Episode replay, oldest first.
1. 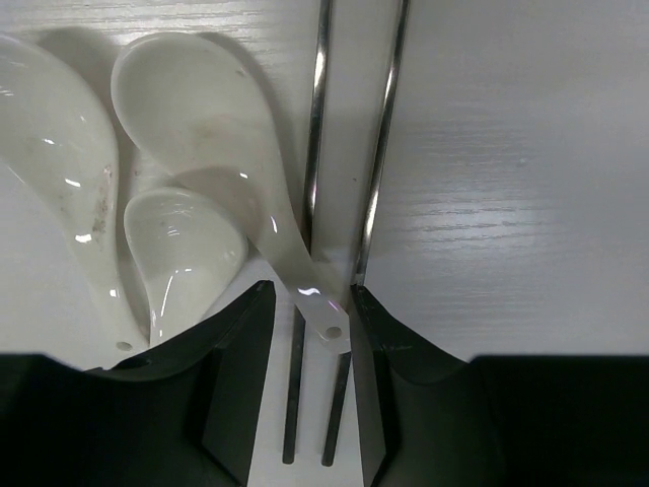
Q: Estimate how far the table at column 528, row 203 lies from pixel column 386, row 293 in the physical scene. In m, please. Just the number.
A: 0.067
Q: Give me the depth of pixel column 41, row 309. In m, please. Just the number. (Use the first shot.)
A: 0.168
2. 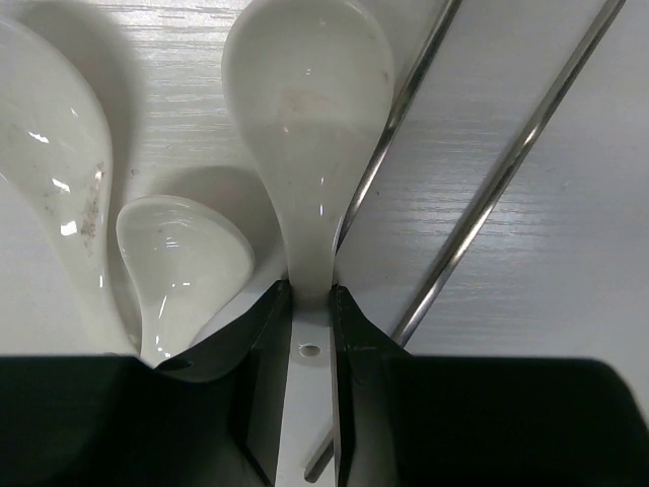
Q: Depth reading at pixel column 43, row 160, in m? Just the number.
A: 0.121
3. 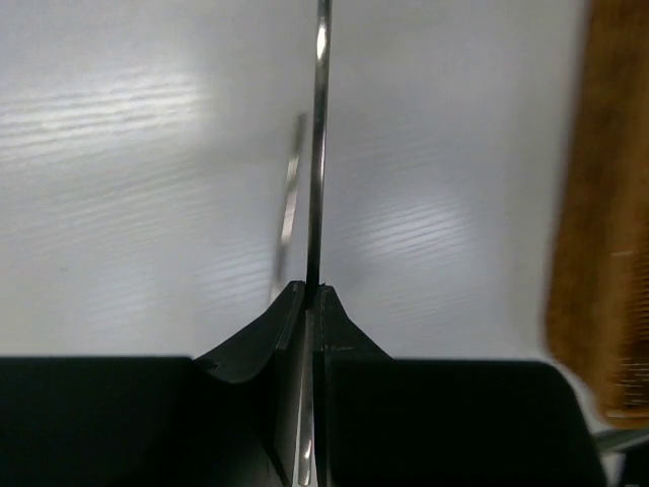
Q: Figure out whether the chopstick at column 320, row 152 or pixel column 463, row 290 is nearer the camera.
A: chopstick at column 320, row 152
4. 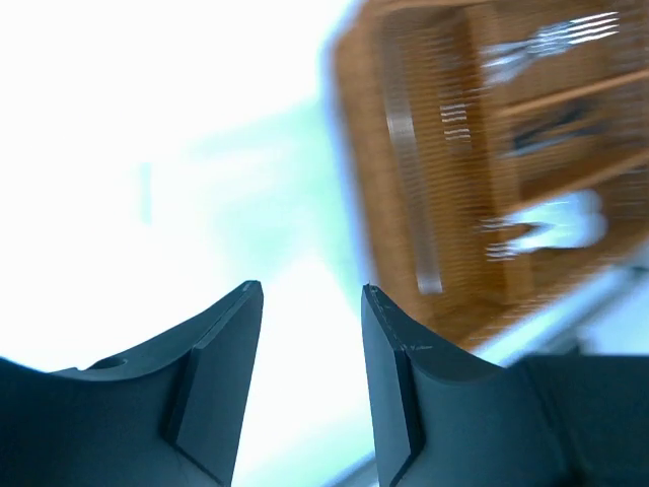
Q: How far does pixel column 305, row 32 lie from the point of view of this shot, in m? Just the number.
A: 0.303
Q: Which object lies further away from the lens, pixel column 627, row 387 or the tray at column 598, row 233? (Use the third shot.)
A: pixel column 627, row 387
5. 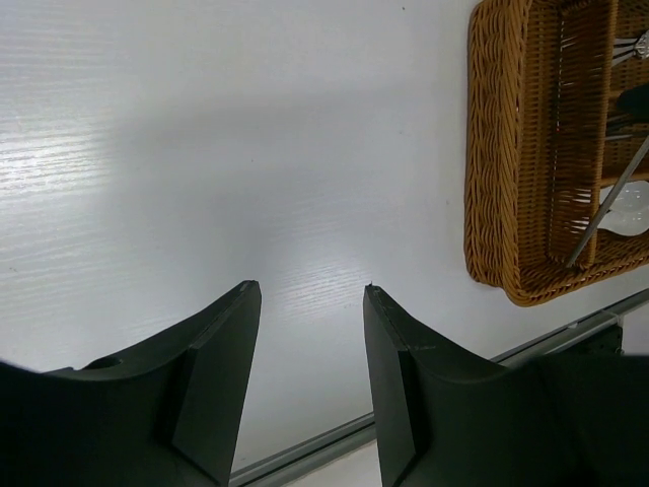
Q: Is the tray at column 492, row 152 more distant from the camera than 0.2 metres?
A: Yes
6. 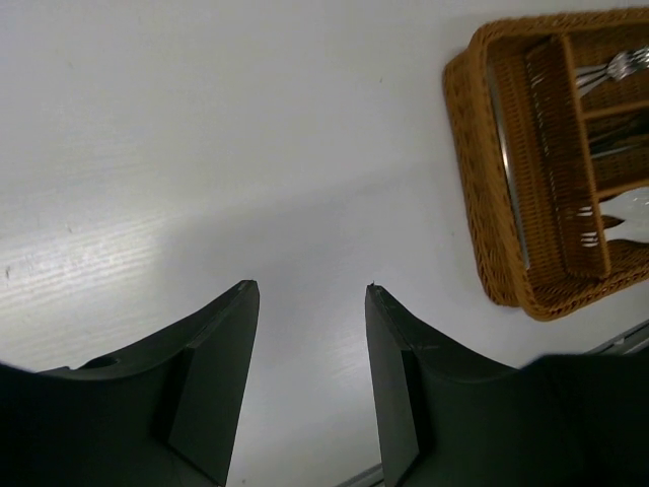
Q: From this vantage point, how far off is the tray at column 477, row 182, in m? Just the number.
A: 0.400
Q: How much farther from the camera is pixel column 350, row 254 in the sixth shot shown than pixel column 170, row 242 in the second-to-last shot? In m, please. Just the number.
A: 0.099
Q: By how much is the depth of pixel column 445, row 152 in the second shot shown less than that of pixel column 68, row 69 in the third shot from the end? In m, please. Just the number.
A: 0.114
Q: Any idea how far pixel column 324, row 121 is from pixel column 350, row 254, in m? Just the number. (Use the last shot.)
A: 0.126
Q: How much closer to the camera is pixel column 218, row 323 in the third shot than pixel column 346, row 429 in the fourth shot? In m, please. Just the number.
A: 0.130
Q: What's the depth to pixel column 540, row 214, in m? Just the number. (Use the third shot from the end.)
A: 0.423
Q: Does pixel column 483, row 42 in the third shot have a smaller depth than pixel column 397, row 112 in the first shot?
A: No
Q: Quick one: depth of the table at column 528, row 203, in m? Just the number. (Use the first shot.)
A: 0.155
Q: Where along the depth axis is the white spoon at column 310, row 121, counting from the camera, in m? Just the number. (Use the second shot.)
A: 0.113
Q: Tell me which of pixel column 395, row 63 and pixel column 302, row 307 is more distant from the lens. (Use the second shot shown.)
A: pixel column 302, row 307
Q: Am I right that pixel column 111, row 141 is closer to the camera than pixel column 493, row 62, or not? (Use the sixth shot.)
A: Yes
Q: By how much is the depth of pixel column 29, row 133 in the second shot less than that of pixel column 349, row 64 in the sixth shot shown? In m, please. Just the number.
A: 0.265
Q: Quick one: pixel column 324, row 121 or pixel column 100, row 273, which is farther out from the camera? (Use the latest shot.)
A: pixel column 324, row 121
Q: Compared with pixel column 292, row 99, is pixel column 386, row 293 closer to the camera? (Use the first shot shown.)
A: No
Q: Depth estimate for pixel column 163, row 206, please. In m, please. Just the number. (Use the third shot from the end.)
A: 0.273
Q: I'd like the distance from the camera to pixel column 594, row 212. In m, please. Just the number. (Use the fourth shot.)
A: 0.471
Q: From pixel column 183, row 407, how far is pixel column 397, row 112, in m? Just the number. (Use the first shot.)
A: 0.114
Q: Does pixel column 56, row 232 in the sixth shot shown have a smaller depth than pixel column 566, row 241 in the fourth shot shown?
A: Yes
